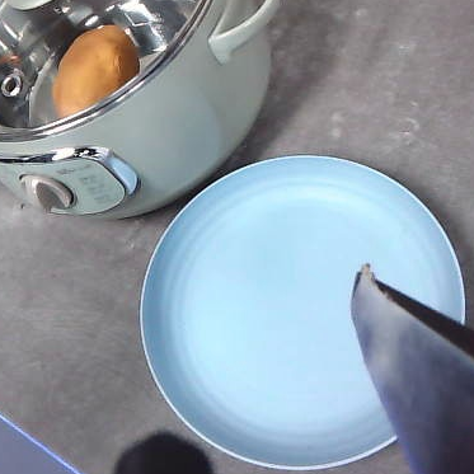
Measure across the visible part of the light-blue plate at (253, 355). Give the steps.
Physical size ≈ 19.9 cm
Edge pixels: (215, 445), (375, 170)
Apparent size = √((375 - 215)² + (445 - 170)²) = 318 px
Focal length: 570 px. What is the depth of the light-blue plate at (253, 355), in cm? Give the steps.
Distance from the camera = focal length × physical size / apparent size = 570 × 19.9 / 318 = 35.7 cm
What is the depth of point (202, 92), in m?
0.38
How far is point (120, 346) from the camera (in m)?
0.42
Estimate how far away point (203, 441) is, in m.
0.36
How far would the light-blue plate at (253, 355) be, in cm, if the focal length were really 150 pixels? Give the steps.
Distance from the camera = focal length × physical size / apparent size = 150 × 19.9 / 318 = 9.4 cm
